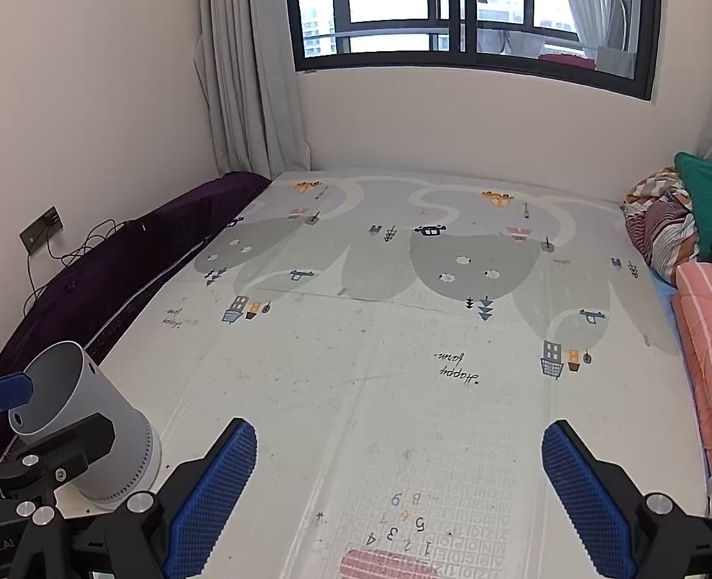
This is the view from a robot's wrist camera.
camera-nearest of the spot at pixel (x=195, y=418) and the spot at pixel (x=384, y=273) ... spot at pixel (x=195, y=418)
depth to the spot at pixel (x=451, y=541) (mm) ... 514
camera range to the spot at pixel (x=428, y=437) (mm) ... 671
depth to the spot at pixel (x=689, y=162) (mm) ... 906
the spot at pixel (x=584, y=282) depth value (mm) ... 945
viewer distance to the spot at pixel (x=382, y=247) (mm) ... 1166
